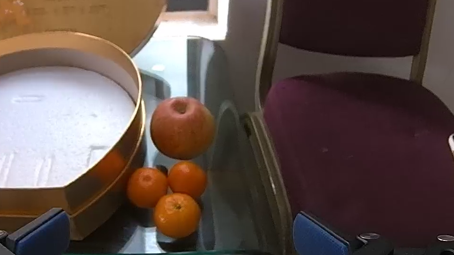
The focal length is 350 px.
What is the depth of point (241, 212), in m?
0.438
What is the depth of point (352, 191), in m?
0.409
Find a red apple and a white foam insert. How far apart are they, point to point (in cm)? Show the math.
Red apple: pixel (183, 128), depth ≈ 39.2 cm
White foam insert: pixel (31, 126), depth ≈ 46.5 cm
Offset across the image ≈ 21.4 cm
Depth offset = 46.5 − 39.2 = 7.3 cm
Total distance = √(offset across the image² + depth offset²) = √(21.4² + 7.3²) = 22.6 cm
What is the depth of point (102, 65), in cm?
51.0
